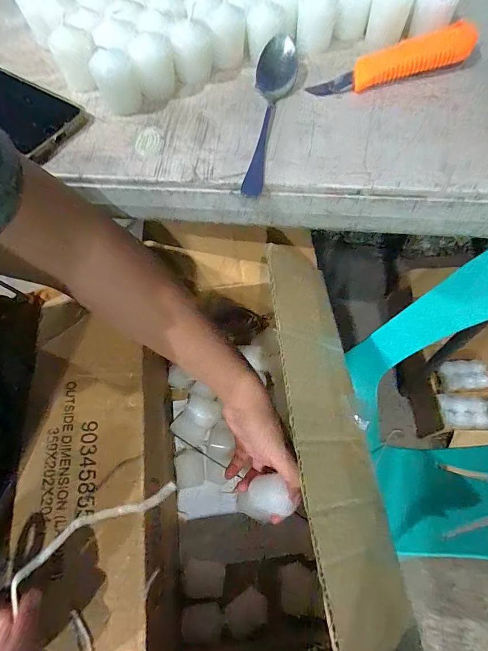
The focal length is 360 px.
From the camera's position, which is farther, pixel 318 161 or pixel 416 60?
pixel 416 60

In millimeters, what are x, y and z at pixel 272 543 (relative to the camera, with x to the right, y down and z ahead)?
(36, 273, 440)

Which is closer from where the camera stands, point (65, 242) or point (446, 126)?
point (65, 242)

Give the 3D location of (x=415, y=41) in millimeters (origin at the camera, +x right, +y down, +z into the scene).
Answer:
(158, -262, 337)

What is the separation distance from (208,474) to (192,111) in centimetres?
42.3

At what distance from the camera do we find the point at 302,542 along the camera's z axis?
0.435 meters

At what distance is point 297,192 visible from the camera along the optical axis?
0.296 meters

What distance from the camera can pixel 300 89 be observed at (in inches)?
13.67

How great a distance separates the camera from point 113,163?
31.4 cm

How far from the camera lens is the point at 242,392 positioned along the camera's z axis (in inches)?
13.08

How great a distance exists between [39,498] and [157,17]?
0.433 m

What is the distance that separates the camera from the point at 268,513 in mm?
338

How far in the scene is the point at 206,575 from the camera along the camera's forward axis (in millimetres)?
420

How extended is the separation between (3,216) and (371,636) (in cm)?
34.8

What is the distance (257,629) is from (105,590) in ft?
0.717

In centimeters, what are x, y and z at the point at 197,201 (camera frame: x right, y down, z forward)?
(-4.1, -10.8, 31.3)

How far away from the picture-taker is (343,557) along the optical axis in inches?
9.48

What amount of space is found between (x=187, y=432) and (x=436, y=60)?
1.623 feet

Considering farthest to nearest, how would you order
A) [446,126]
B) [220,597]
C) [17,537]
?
[220,597]
[446,126]
[17,537]

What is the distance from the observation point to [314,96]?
343 mm

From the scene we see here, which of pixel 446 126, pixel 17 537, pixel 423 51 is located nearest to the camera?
pixel 17 537

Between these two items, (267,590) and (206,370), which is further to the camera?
(267,590)

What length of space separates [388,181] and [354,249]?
98.7 centimetres
